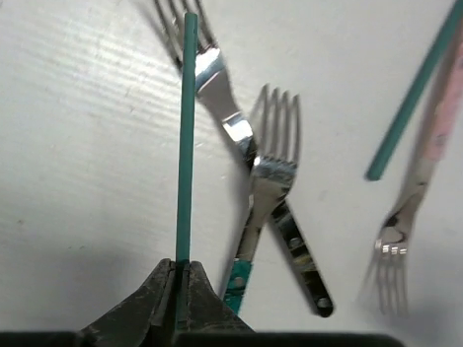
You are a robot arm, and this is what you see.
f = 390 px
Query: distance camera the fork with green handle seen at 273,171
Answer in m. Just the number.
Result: 0.208
